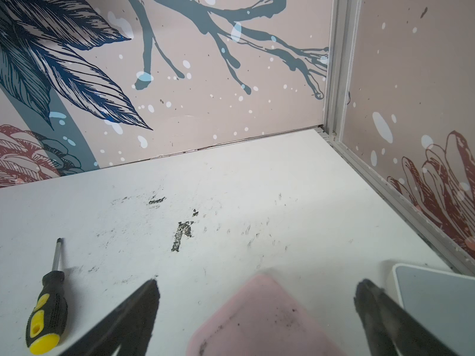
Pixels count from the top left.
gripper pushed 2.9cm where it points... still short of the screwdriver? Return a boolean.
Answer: True
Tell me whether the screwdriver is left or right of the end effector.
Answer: Left
